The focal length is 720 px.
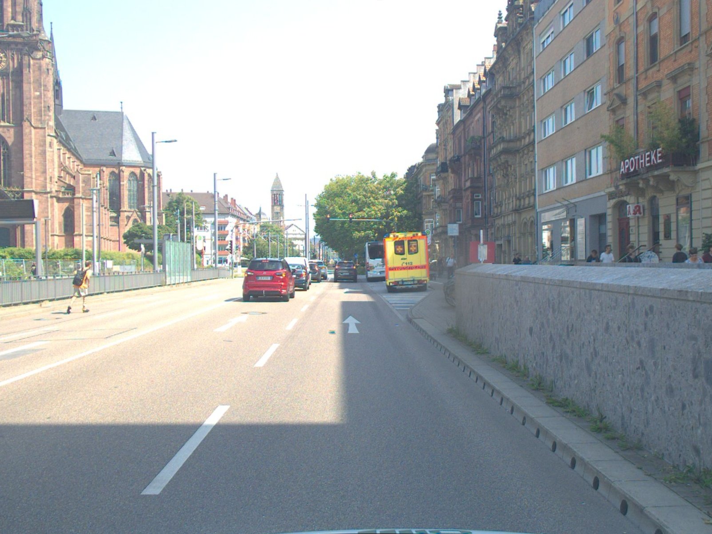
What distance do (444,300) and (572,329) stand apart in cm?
1823

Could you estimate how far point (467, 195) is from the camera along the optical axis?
2718 inches

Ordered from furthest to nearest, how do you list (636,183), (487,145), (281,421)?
1. (487,145)
2. (636,183)
3. (281,421)

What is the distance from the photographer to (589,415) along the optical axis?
262 inches

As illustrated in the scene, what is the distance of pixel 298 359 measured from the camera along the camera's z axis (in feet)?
37.9

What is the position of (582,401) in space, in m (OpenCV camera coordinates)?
(2.24, 1.26, 7.04)

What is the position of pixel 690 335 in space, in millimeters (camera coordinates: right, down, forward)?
(2266, 443, 4800)

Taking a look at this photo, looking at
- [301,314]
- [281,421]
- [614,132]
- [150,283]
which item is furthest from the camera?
[150,283]

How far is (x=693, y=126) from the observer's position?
27.0 m

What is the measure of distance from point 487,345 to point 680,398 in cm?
681

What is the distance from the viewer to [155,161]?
43043 millimetres

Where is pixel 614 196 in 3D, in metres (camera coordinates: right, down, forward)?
(12.58, -3.25, 34.66)

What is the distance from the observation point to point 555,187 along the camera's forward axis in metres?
45.8

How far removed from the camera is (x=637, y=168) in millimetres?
29535

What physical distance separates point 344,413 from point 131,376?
12.2 feet

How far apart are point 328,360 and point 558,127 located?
36264 millimetres

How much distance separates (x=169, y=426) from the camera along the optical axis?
680 centimetres

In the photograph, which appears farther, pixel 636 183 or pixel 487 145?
pixel 487 145

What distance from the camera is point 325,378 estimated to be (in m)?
9.65

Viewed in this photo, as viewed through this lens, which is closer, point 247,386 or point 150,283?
point 247,386

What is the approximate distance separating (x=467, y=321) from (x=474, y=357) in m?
2.55

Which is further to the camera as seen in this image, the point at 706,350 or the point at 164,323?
the point at 164,323

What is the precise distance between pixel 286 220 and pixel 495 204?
22.2m
